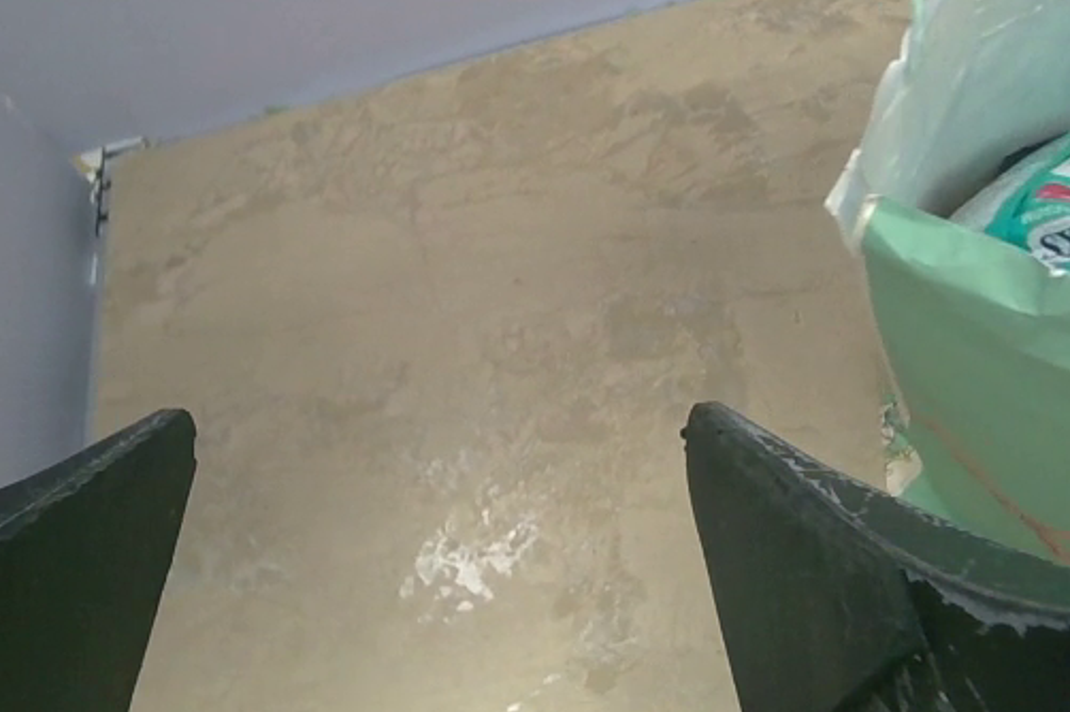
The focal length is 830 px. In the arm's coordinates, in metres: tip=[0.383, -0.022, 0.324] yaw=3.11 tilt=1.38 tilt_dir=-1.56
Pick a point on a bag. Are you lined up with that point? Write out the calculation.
Bag: at (1024, 386)
Spot straight below the gripper: (596, 648)
Error right in the image ≈ 0.146 m
Error up in the image ≈ 0.042 m
Image right, in the arm's axes = (cos(yaw), sin(yaw)) = (cos(3.11), sin(3.11)) = (-1.000, 0.032)
Image up, in the arm's axes = (-sin(yaw), cos(yaw)) = (-0.032, -1.000)
Move = error right × image right + error up × image up = 0.146 × (-1.000, 0.032) + 0.042 × (-0.032, -1.000) = (-0.147, -0.037) m
Target = tip + move = (0.383, -0.022) + (-0.147, -0.037) = (0.236, -0.059) m
Distance to move = √((-0.147)² + (-0.037)²) = 0.152 m
Lined up (within 0.02 m)? 0.152 ≥ 0.02, so no
